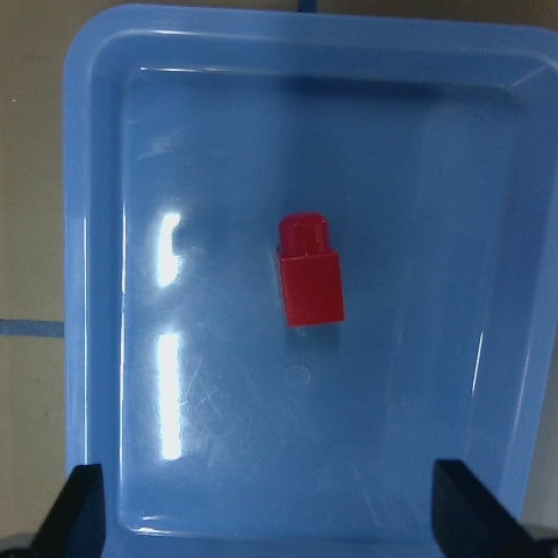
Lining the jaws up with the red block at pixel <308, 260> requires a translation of 3 centimetres right and 5 centimetres up.
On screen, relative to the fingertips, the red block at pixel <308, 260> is higher.
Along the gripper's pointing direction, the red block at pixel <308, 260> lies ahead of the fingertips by 12 centimetres.
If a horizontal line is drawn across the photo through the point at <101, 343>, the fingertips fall below it.
